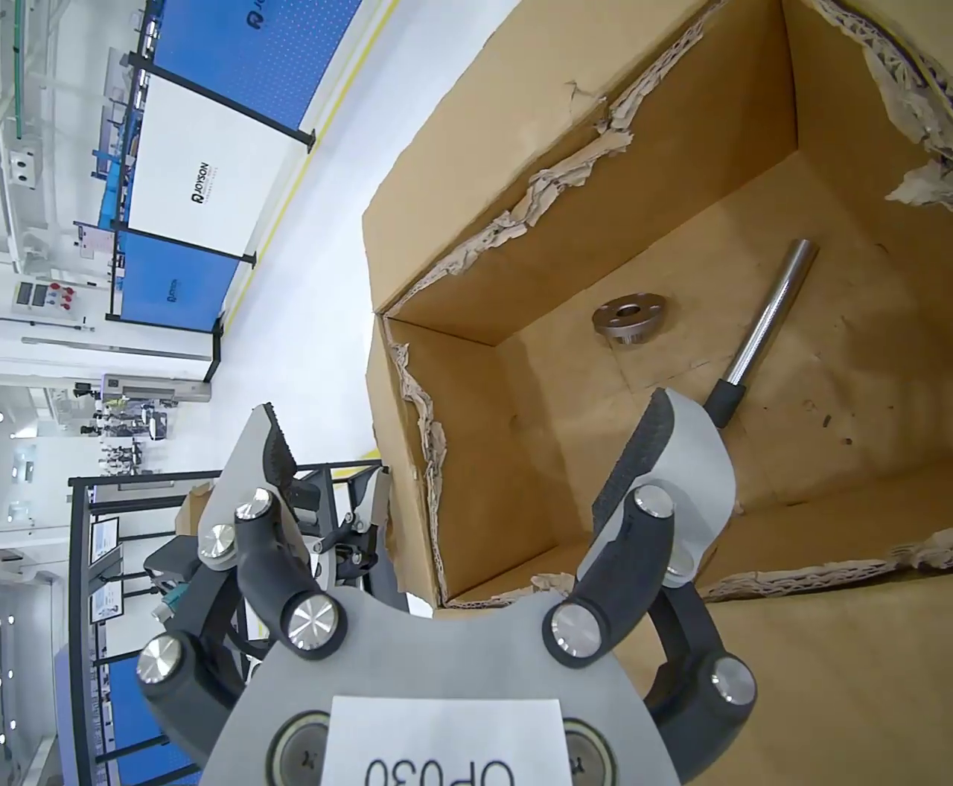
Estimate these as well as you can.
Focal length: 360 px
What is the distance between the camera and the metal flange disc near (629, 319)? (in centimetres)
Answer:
28.9
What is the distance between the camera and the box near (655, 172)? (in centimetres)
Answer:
22.8
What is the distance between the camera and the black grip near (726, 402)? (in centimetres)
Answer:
24.4
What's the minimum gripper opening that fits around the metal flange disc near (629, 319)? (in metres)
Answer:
0.058
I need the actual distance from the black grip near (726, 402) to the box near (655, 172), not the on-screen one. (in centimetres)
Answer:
16.9
